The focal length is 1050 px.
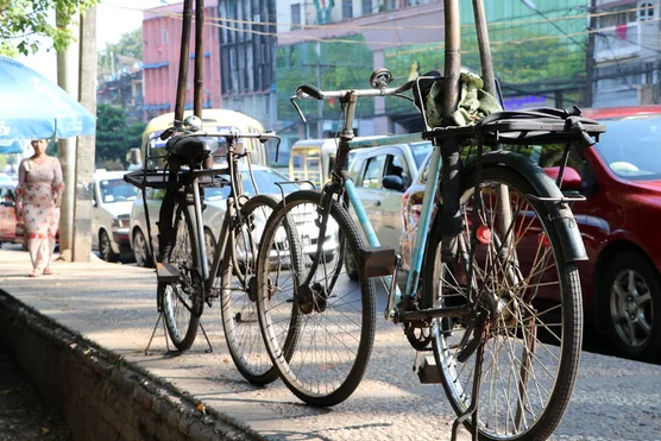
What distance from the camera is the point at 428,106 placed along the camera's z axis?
4.07m

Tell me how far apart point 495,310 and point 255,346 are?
2.16 meters

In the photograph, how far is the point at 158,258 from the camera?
645 centimetres

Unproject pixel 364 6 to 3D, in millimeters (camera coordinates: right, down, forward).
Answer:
(2132, -13469, 66164)

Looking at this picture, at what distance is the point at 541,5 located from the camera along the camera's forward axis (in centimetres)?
5387

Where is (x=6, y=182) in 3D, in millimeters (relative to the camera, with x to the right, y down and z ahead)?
(-9945, -1168, 32185)

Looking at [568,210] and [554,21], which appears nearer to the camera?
[568,210]

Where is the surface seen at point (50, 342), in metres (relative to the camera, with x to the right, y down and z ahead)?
(-2.09, 0.91, 7.82)

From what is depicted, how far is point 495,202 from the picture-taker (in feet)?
12.0

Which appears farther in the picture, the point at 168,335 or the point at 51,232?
the point at 51,232

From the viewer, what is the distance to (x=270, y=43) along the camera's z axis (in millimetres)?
73619

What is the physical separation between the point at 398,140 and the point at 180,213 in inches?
102

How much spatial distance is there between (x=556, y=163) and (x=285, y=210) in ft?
12.3

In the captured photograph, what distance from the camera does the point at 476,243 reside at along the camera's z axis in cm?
362

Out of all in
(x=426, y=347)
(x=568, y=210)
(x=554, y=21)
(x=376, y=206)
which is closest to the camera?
(x=568, y=210)

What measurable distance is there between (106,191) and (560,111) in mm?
19405

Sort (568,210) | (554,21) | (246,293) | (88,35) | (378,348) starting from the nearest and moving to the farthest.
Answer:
1. (568,210)
2. (246,293)
3. (378,348)
4. (88,35)
5. (554,21)

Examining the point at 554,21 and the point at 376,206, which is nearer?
the point at 376,206

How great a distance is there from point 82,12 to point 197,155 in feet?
32.8

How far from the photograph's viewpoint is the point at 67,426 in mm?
7446

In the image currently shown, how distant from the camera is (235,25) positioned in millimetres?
74917

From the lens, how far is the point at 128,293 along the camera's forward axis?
10376mm

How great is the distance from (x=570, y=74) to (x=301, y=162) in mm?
20376
